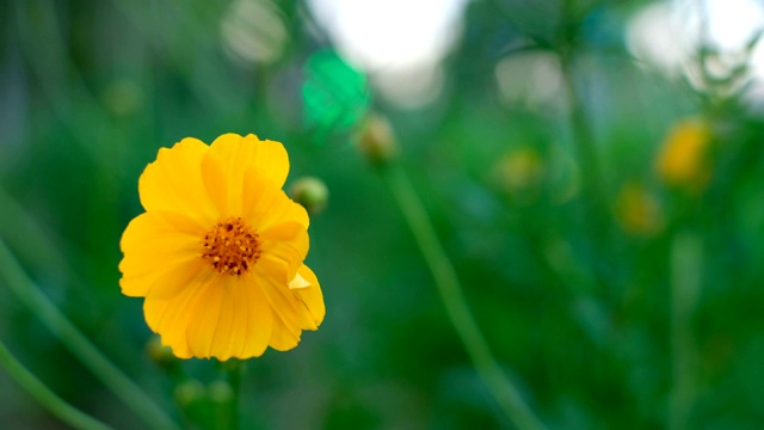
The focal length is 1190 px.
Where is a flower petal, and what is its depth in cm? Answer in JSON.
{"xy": [158, 251], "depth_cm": 25.4}
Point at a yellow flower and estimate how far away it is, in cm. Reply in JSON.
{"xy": [220, 251], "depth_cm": 26.7}
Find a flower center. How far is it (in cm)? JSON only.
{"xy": [230, 246], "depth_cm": 26.6}
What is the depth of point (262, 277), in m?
0.261
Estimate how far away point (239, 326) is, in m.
0.251
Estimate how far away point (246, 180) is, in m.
0.250
